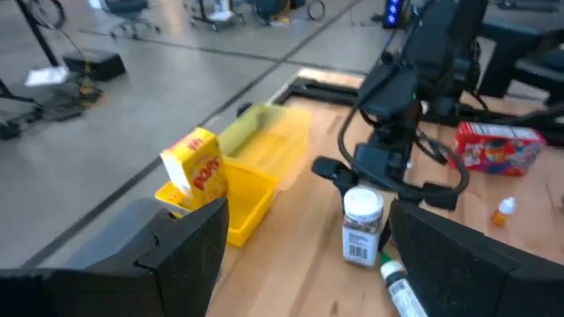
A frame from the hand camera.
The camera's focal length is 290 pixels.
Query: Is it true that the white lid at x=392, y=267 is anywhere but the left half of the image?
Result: Yes
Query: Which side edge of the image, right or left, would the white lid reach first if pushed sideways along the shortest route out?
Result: Right
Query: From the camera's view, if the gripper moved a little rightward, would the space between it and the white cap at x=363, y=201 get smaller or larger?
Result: Smaller
